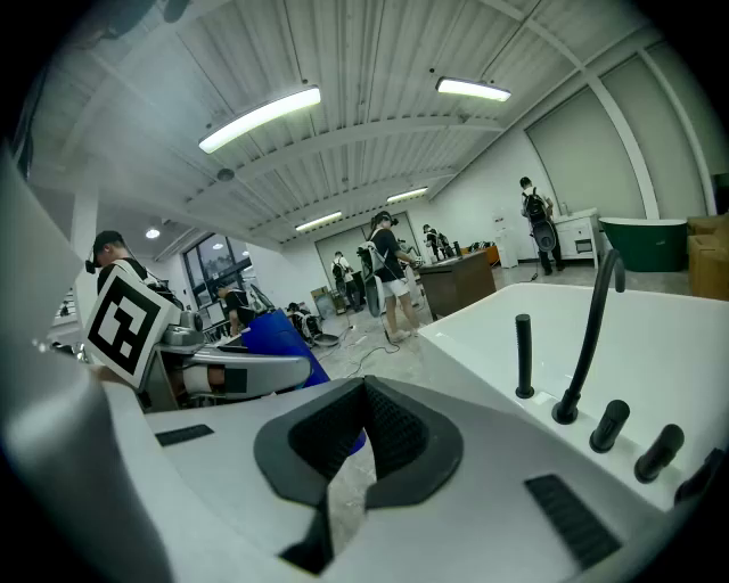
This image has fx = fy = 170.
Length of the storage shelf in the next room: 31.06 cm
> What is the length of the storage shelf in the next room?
31.06 cm
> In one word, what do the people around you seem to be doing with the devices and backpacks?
Recording
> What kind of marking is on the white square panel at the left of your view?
A black-and-white fiducial-style marker
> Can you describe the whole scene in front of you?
I'm looking across a large, bright room with a ribbed ceiling and long light fixtures, where several people in dark tops and caps, some wearing backpacks, stand at different spots. A white tub with black fittings is close by on the right, and a green tub and cardboard boxes are further back. A grey gripper with black finger pads fills the bottom of my view, and another grey device with a square marker is on the left.
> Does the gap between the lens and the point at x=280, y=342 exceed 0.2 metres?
nope
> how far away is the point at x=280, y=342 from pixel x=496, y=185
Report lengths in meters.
4.85
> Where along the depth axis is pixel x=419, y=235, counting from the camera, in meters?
4.78
